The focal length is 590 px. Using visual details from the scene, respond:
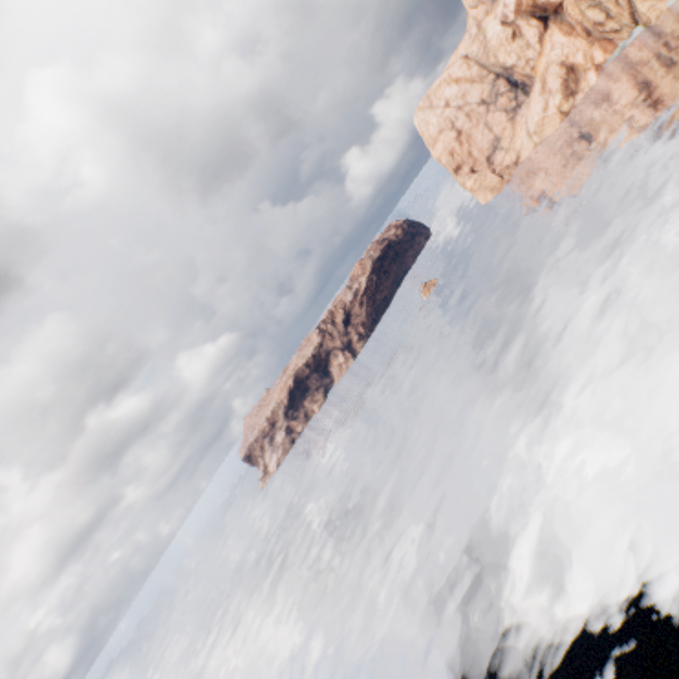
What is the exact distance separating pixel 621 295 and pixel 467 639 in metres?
33.6

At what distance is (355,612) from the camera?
72.9m

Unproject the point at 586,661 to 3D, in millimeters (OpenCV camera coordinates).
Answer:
(15140, 19189, 36043)

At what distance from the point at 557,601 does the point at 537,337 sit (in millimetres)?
33594

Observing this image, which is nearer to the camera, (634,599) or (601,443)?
(634,599)

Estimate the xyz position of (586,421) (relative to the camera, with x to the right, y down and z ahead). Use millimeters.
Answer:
(21499, 6953, 49149)

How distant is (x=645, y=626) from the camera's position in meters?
33.2

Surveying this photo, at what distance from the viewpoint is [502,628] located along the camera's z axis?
45.3 m

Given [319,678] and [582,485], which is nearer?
[582,485]

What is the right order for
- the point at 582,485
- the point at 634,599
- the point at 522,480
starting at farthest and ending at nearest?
1. the point at 522,480
2. the point at 582,485
3. the point at 634,599

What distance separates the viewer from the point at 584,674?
35.7 m

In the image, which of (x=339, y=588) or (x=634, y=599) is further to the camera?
(x=339, y=588)

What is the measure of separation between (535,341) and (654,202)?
2070 centimetres

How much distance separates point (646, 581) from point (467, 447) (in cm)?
3474

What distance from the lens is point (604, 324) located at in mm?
54879

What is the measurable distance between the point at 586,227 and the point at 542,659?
5214 cm

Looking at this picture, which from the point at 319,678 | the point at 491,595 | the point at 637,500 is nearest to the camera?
the point at 637,500

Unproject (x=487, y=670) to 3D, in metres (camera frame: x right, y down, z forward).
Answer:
(11.14, 23.70, 44.44)

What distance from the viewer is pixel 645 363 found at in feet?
150

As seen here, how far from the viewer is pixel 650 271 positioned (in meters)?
52.2

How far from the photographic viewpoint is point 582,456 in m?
47.1

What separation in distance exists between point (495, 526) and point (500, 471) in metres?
6.30

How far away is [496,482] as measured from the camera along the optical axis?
58.2m
